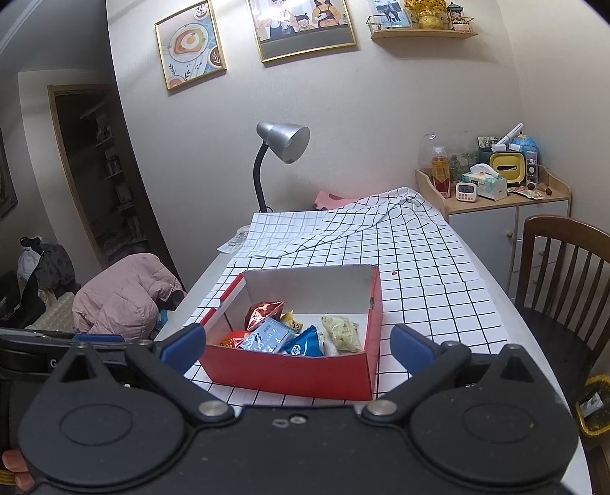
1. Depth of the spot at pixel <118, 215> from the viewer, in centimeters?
310.8 centimeters.
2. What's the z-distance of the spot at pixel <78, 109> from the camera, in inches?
86.8 inches.
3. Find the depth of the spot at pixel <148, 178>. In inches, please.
48.9 inches.
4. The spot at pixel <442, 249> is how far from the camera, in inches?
27.0 inches.
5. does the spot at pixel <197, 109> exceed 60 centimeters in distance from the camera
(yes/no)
Yes.
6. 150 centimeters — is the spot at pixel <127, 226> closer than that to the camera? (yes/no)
No.
